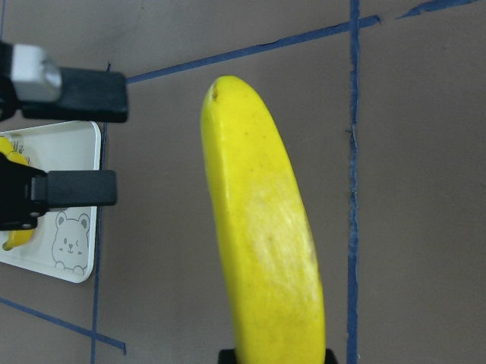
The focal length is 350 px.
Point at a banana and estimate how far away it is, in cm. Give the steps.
Position in the image: (267, 250)
Endpoints: (216, 229), (305, 214)
Span in pixels = sqrt((305 - 216)^2 + (229 - 214)^2) = 90 px
Real span: about 3.0 cm
Depth = focal length * real span / span in pixels = 350 * 3.0 / 90 = 11.7 cm
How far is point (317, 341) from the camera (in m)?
0.111
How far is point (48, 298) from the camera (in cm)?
61.9
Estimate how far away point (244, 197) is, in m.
0.113
